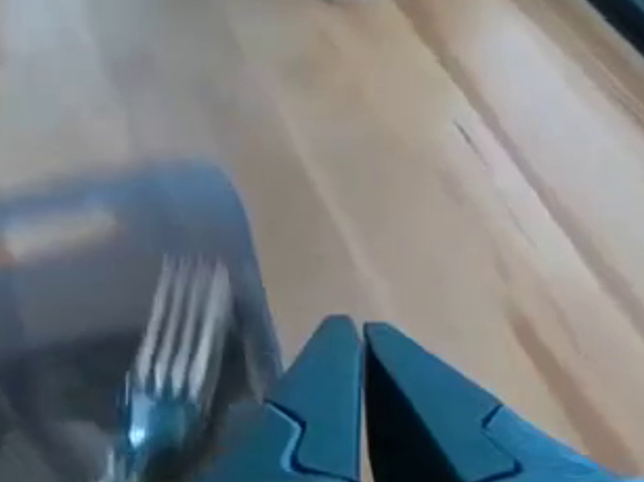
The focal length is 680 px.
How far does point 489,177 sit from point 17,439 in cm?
21.8

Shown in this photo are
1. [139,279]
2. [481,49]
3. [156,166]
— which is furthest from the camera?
[481,49]

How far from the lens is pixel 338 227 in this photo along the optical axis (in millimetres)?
294

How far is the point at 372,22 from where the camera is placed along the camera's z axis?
362mm

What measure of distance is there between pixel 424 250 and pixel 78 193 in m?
0.157

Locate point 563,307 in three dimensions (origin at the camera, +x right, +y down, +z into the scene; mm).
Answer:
(95, 26, 271)

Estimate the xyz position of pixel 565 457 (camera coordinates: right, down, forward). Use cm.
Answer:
(2.3, 2.0, 6.5)

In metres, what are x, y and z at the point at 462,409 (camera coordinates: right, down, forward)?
(0.015, 0.018, 0.073)

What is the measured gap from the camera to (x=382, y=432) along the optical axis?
8.3 centimetres

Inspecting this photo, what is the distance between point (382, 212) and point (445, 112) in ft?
0.219

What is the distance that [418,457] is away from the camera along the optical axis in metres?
0.070

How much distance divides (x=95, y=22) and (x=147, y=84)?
0.061 metres

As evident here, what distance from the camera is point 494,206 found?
0.298 meters

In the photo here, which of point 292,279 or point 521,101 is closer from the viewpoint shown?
point 292,279

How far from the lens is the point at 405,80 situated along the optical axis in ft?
1.112

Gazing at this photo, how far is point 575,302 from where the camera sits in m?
0.272

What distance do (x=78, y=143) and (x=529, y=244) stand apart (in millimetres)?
212

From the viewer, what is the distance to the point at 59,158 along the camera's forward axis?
12.53 inches

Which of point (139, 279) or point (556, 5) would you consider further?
point (556, 5)

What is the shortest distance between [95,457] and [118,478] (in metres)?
0.012

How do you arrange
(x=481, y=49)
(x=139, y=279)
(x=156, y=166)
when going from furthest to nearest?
1. (x=481, y=49)
2. (x=156, y=166)
3. (x=139, y=279)

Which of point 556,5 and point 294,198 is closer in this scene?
point 294,198

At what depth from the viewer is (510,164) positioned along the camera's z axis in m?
0.309
